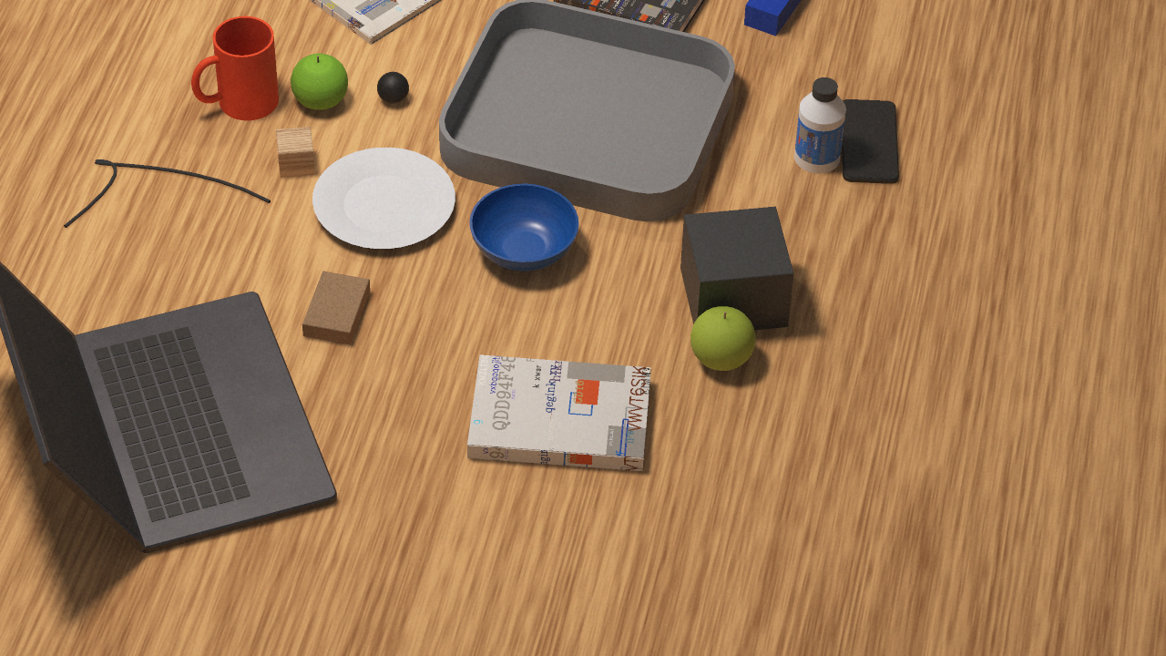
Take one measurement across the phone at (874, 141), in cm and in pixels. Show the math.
Actual size ~ 6.6 cm
Endpoints: (843, 141), (896, 141)
Size in pixels = 896 - 843 = 53 px
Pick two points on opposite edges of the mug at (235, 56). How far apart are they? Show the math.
Actual size ~ 12.4 cm
Endpoints: (235, 17), (235, 118)
Size in pixels = 118 - 17 = 101 px
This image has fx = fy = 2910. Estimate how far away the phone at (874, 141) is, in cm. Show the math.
Depth = focal length * actual size / size in pixels = 2910 * 6.6 / 53 = 362.4 cm
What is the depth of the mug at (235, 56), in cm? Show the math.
Depth = focal length * actual size / size in pixels = 2910 * 12.4 / 101 = 357.3 cm
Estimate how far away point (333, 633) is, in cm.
307.5
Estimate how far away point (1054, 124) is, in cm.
361.9
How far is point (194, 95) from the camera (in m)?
3.621
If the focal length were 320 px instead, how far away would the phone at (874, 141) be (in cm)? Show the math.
Depth = focal length * actual size / size in pixels = 320 * 6.6 / 53 = 39.8 cm
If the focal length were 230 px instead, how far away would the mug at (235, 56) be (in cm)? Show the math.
Depth = focal length * actual size / size in pixels = 230 * 12.4 / 101 = 28.2 cm
